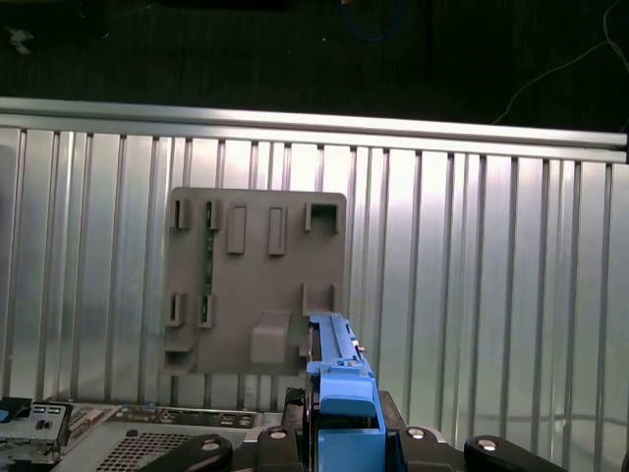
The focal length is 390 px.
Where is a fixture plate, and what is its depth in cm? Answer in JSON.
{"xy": [257, 256], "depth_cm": 45.2}
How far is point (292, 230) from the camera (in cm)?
45.3
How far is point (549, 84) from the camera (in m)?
1.29
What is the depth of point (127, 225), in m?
0.46
